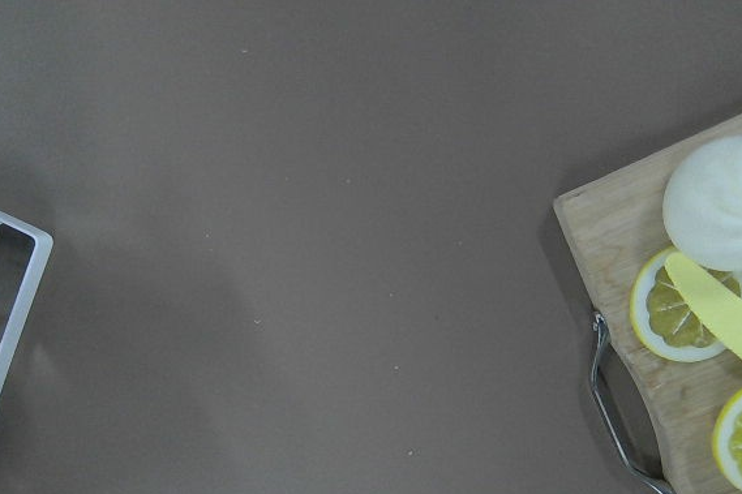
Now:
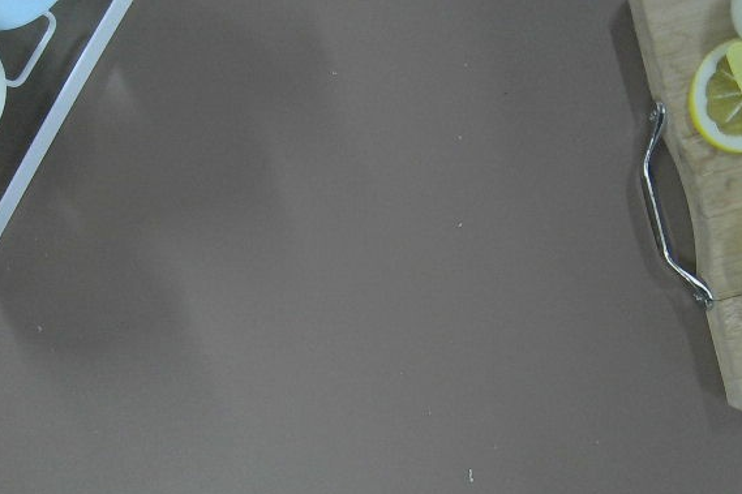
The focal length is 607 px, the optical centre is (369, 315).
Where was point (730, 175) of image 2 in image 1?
[685, 384]
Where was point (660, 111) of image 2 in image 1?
[601, 323]
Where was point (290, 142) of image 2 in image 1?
[225, 395]
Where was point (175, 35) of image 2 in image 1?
[91, 305]
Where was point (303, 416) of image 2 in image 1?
out of view
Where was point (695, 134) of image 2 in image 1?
[641, 348]
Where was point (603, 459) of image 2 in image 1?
out of view
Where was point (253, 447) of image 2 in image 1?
out of view
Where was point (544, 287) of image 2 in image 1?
out of view
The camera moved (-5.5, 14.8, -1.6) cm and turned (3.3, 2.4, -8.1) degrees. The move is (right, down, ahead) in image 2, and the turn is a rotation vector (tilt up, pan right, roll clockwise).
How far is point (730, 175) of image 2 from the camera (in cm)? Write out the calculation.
Same point in image 1: (685, 384)
Lens distortion: small
Without the rotation = (685, 384) rotated by (-3.3, -2.4, 8.1) degrees = (641, 460)
Shift in y = 460 - 175 = 285 px
Pixels from centre = 460 - 315 = 145 px
Depth = (focal length * move down - pixels from centre * move ahead) / shift = (607 * 14.8 - 145 * (-1.6)) / 285 = (8983.6 - (-232)) / 285 = 9215.6 / 285 = 32.3 cm
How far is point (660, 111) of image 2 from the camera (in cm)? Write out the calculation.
Same point in image 1: (601, 323)
Lens distortion: small
Without the rotation = (601, 323) rotated by (-3.3, -2.4, 8.1) degrees = (567, 388)
Shift in y = 388 - 111 = 277 px
Pixels from centre = 388 - 315 = 73 px
Depth = (focal length * move down - pixels from centre * move ahead) / shift = (607 * 14.8 - 73 * (-1.6)) / 277 = (8983.6 - (-116.8)) / 277 = 9100.4 / 277 = 32.9 cm
